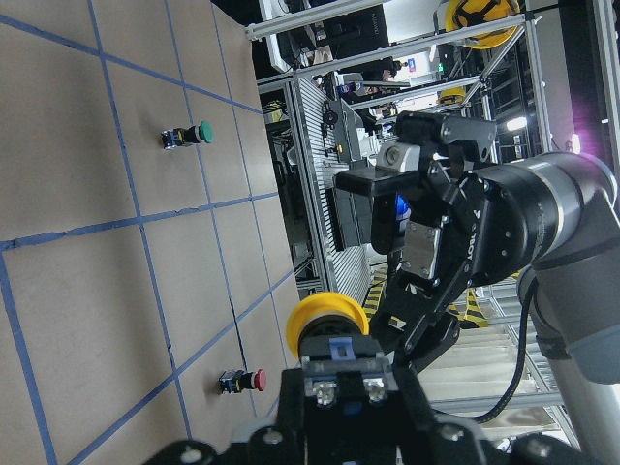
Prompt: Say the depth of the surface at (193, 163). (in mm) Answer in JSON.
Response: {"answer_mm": 851}

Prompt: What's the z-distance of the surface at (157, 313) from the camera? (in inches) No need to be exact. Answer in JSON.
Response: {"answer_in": 26}

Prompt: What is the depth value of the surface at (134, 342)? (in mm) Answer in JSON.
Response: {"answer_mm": 605}

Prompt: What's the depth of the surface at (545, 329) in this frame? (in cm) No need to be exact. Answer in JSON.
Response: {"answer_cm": 41}

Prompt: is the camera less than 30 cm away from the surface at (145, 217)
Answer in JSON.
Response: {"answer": false}

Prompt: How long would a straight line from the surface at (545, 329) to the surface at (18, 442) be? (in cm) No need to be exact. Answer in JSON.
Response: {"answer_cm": 50}

